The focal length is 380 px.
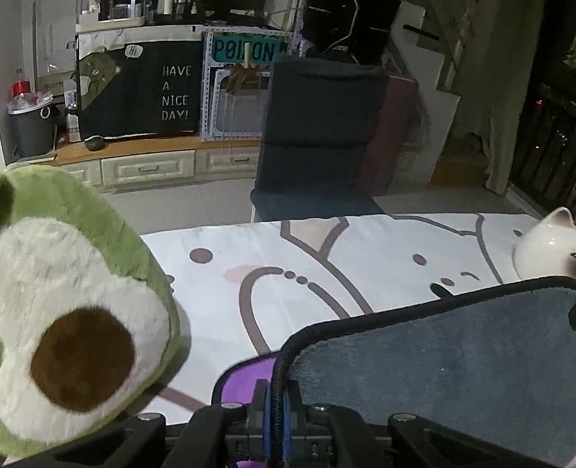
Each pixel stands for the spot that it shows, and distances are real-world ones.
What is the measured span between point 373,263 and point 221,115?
63.70 inches

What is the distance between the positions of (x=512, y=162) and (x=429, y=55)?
1343mm

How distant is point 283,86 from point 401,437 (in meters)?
0.980

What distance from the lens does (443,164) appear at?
253.2cm

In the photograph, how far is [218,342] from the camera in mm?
302

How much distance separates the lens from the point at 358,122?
3.709ft

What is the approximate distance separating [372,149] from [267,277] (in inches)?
68.12

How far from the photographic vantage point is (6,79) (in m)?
1.392

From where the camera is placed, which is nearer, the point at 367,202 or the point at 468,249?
the point at 468,249

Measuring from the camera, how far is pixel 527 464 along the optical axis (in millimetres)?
57

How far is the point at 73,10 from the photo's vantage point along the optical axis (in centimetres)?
156.3

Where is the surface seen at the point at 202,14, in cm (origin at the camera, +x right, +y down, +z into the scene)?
(-40.8, -112.6, 164.0)

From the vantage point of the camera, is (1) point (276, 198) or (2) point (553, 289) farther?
(1) point (276, 198)

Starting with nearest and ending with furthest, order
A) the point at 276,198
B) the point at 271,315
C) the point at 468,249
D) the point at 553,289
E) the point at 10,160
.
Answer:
the point at 553,289 < the point at 271,315 < the point at 468,249 < the point at 276,198 < the point at 10,160

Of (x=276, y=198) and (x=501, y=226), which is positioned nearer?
(x=501, y=226)

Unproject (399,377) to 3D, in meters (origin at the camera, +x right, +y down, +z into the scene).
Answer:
(0.058, 0.072, 0.178)

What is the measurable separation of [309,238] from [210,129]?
158.8 centimetres

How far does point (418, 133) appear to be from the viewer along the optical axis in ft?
7.512

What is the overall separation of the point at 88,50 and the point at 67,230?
5.692ft

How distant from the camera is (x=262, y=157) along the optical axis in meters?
1.092

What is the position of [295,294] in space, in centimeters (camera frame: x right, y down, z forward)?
(0.7, 5.9, 36.5)

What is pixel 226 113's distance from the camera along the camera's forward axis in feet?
6.055

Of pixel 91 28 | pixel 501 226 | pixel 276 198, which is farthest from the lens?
pixel 91 28
